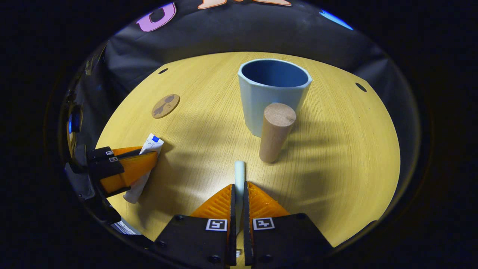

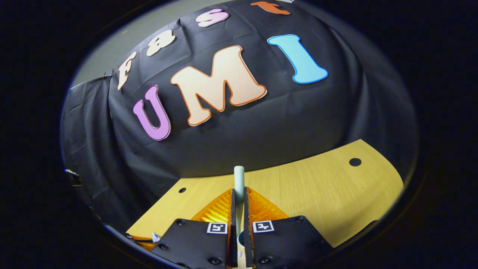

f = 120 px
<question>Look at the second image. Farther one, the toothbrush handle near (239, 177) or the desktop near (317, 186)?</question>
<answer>The desktop is deeper.</answer>
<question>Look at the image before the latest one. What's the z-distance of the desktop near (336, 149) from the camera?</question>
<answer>I'd say 14.8 centimeters.</answer>
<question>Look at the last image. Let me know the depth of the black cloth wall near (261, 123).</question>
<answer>Approximately 46.0 centimeters.</answer>
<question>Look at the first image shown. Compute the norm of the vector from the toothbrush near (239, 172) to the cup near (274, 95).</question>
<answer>Approximately 11.1 centimeters.</answer>
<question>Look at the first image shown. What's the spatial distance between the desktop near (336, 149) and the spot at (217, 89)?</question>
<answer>~28.0 centimeters</answer>
